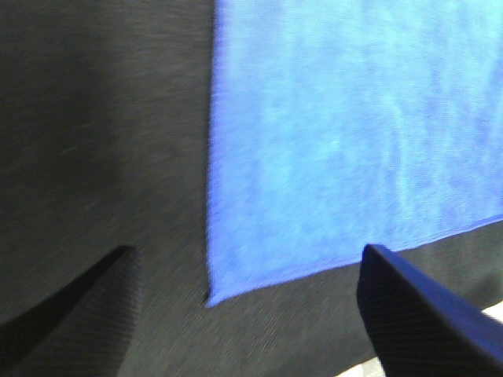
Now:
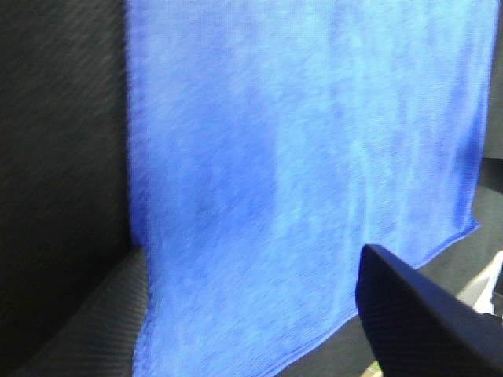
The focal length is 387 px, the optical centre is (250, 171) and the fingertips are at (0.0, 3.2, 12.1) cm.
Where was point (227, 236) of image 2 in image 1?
[278, 143]
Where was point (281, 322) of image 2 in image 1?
[321, 230]
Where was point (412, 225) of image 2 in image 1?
[452, 189]
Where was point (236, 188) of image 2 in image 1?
[285, 110]
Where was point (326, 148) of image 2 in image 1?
[360, 96]
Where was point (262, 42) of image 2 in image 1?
[305, 6]
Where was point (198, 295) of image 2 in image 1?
[255, 180]
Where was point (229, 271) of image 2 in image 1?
[279, 171]
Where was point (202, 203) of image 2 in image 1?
[258, 114]
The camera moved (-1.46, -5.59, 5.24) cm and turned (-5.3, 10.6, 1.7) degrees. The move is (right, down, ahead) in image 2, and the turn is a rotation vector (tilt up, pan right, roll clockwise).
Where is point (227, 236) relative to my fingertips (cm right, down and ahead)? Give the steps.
Match in image 1: (278, 143)
Lens distortion: small
With the camera's turn undone = (278, 143) rotated by (5.3, -10.6, -1.7) degrees = (205, 107)
Disparity in y = 107 - 236 = -129 px
Pixels from centre = 107 - 171 = -64 px
Depth = (focal length × move down - pixels from centre × move ahead) / disparity = (387 × (-5.59) - (-64) × 5.24) / (-129) = (-2163.33 - (-335.36)) / (-129) = -1827.97 / (-129) = 14.2 cm
Right of the camera = (x - centre x) × depth / focal length = (227 - 250) × 14.2 / 387 = -0.8 cm
Down from the camera = (y - centre y) × depth / focal length = (236 - 171) × 14.2 / 387 = 2.4 cm
Offset = (right, down, depth) - fingertips = (-0.8, 2.4, 14.2) - (0.0, 3.2, 12.1) = (-0.8, -0.8, 2.1) cm
Between the fingers? no
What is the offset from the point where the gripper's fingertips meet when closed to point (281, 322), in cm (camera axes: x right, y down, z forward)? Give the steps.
Match in image 1: (321, 230)
Lens distortion: small
With the camera's turn undone = (321, 230) rotated by (5.3, -10.6, -1.7) degrees = (249, 192)
Disparity in y = 192 - 322 = -130 px
Pixels from centre = 192 - 171 = 21 px
Depth = (focal length × move down - pixels from centre × move ahead) / disparity = (387 × (-5.59) - 21 × 5.24) / (-130) = (-2163.33 - 110.04) / (-130) = -2273.37 / (-130) = 17.5 cm
Right of the camera = (x - centre x) × depth / focal length = (281 - 250) × 17.5 / 387 = 1.4 cm
Down from the camera = (y - centre y) × depth / focal length = (322 - 171) × 17.5 / 387 = 6.8 cm
Offset = (right, down, depth) - fingertips = (1.4, 6.8, 17.5) - (0.0, 3.2, 12.1) = (1.4, 3.6, 5.4) cm
Between the fingers? no
